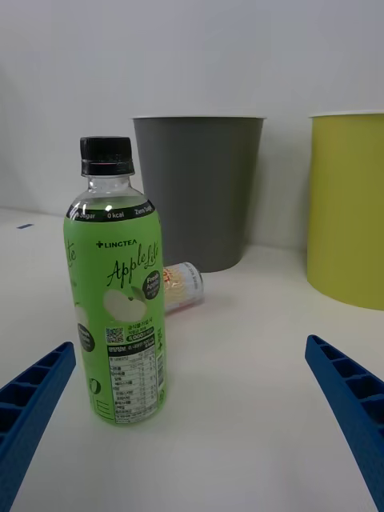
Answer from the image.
open gripper how much for the bright green plastic bottle? Tell me briefly.
Maybe 5.9 centimeters.
Which of these is closer to the viewer: the gray bin or the bright green plastic bottle? Tell me briefly.
The bright green plastic bottle sits closer.
Quick check: how far is the bright green plastic bottle seen at [114, 244] from the gray bin seen at [200, 186]? Tell me briefly.
Around 27.6 centimeters.
